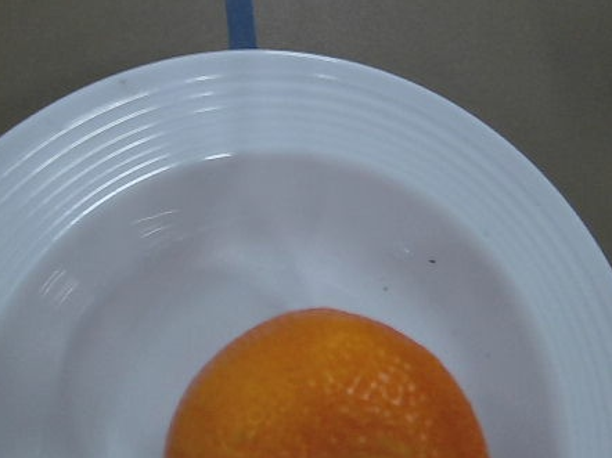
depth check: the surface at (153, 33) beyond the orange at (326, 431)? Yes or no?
yes
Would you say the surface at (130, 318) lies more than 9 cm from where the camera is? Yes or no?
yes
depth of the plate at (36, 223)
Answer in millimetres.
around 161 mm
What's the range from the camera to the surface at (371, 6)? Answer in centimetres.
around 24.3 cm
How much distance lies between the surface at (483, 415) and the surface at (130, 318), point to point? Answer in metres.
around 0.112 m
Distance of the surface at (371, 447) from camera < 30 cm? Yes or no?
yes
